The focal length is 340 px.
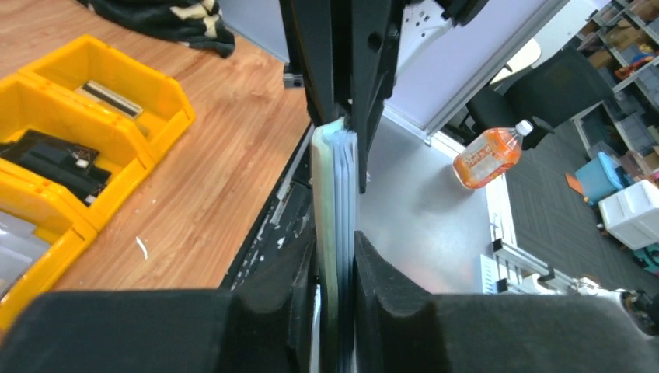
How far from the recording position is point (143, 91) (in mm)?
519

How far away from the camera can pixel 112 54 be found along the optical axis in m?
0.485

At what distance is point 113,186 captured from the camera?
1.348 ft

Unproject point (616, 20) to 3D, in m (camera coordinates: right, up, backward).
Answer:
(3.787, 2.281, -4.469)

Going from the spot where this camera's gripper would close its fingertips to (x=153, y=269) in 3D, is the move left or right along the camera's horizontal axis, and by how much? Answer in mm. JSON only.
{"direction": "left", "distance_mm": 231}

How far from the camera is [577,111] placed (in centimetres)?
209.7

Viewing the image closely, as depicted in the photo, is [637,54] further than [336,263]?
Yes

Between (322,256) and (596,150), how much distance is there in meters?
4.937

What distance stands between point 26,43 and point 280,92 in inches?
16.53

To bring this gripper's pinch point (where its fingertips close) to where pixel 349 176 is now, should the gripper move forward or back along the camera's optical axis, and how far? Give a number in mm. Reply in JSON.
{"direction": "back", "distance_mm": 36}

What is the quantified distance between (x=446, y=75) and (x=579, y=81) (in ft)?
6.288

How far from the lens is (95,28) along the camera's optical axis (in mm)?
593

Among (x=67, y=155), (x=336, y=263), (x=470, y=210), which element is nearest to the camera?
(x=336, y=263)

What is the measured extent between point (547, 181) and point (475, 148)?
9.181ft

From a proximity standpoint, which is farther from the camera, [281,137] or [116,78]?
[281,137]

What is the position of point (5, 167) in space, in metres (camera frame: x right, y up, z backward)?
(-0.336, 0.023, -0.338)

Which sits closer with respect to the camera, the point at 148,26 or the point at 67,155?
the point at 67,155

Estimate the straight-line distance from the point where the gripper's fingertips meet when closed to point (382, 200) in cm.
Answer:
56.0

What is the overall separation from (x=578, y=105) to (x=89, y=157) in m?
2.546

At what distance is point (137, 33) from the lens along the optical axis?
2.075ft

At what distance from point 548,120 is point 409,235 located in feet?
6.741

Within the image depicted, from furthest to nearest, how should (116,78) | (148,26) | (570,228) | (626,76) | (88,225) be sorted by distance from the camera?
1. (626,76)
2. (570,228)
3. (148,26)
4. (116,78)
5. (88,225)

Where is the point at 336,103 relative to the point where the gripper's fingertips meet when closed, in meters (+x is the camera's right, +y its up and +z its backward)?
(0.001, 0.067, -0.038)

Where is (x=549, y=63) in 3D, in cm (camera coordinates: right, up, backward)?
(152.1, 89.9, -235.4)

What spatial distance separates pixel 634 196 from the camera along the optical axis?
2.827 meters

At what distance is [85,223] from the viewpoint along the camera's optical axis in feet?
1.229

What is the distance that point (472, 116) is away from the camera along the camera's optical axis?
7.295ft
